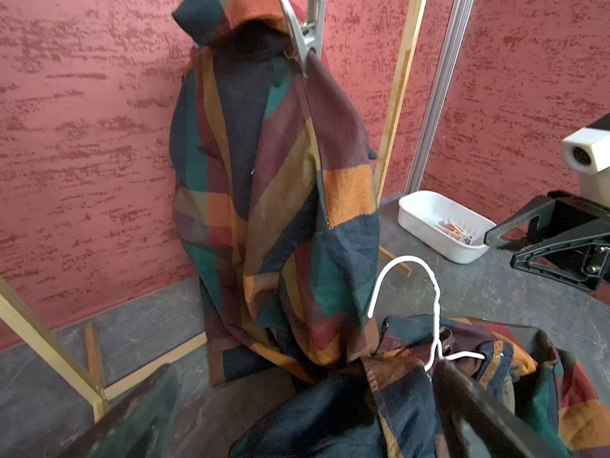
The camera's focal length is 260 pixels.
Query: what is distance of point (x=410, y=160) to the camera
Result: 90.1cm
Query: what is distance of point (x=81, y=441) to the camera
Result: 6.3cm
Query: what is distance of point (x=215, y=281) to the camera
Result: 44.0cm
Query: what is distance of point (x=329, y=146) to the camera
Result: 16.6cm
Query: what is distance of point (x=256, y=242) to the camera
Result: 23.8cm
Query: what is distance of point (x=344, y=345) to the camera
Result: 28.1cm
